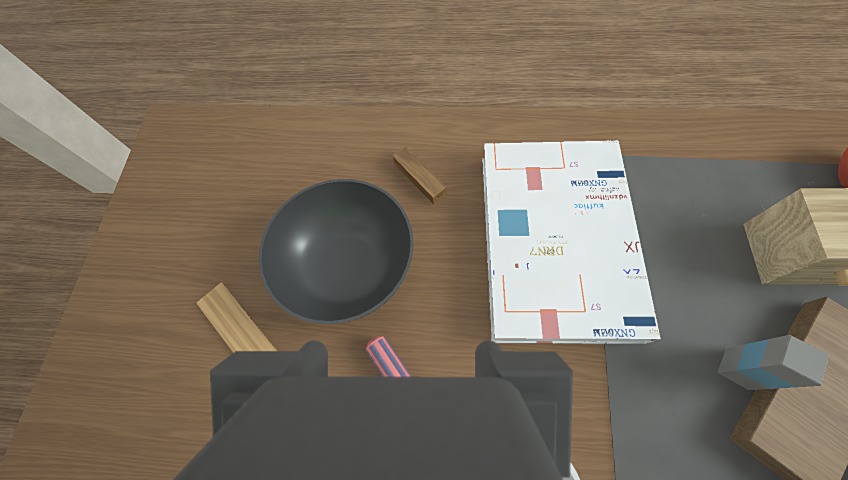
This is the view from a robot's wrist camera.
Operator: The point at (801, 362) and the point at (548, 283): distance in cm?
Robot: 19.1cm
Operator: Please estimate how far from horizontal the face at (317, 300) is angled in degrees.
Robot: 41°
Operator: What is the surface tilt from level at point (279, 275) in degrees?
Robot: 61°
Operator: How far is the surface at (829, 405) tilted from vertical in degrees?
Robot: 90°
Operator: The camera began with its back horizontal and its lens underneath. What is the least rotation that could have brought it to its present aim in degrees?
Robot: 23°
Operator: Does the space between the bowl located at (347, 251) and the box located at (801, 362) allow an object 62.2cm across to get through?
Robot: No
